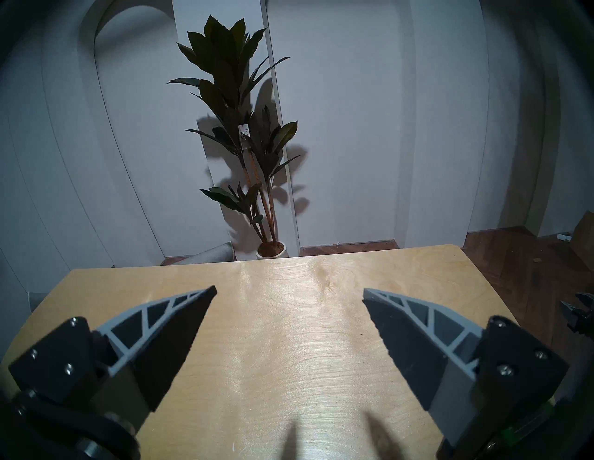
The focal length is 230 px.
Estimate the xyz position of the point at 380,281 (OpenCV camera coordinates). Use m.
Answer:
(0.185, 0.110, 0.459)

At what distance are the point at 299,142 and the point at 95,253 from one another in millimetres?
1938

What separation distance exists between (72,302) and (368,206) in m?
1.738

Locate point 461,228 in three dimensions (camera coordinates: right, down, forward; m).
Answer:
(1.245, -0.003, 1.529)

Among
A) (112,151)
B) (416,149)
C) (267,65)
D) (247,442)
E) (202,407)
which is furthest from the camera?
(112,151)

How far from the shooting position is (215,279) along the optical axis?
53.7 cm

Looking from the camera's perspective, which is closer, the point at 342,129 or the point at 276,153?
the point at 276,153

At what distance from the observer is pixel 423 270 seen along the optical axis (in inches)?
18.31

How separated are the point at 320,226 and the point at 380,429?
1.621 m

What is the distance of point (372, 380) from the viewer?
11.72 inches

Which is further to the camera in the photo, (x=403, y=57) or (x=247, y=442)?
(x=403, y=57)

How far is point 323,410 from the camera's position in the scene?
0.273 meters

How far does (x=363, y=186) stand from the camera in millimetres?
1637

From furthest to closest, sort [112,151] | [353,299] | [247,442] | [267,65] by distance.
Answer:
[112,151]
[267,65]
[353,299]
[247,442]

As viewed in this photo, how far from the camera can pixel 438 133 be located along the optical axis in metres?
1.239

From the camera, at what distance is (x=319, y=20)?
3.742 ft

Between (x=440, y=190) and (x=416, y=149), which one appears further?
(x=440, y=190)

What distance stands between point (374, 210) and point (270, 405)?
1.629 metres

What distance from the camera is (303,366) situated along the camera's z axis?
33.2 centimetres

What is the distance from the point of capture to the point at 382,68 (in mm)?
1248

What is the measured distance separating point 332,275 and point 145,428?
434 mm

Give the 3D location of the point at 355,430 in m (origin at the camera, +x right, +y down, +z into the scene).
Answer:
(0.081, 0.255, 0.244)

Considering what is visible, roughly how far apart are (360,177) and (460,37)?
41.93 inches
